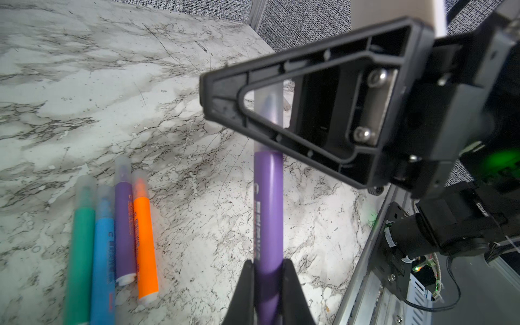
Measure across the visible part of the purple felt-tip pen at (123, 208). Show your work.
Real size ~ 13.3 cm
Edge pixels: (122, 156), (126, 284)
Size in pixels = sqrt((126 - 122)**2 + (284 - 156)**2) = 128 px
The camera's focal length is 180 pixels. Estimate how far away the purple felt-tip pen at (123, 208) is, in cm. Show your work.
Distance = focal length * real size / size in pixels = 180 * 13.3 / 128 = 18.7 cm
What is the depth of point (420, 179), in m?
0.08
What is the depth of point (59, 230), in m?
0.17
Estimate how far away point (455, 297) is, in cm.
34.5
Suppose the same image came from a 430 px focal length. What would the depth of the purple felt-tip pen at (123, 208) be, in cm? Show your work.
Distance = focal length * real size / size in pixels = 430 * 13.3 / 128 = 44.7 cm
